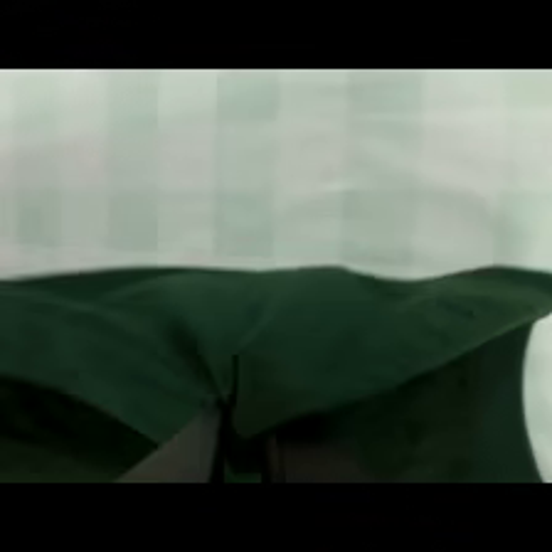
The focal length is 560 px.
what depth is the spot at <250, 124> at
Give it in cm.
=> 34.3 cm.
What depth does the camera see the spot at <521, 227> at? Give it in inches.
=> 11.3 in.
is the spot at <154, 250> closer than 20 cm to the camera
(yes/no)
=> No.
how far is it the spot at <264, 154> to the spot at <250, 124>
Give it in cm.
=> 2.1 cm.
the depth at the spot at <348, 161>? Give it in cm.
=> 32.1 cm.
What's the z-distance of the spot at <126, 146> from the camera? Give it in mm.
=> 376 mm.
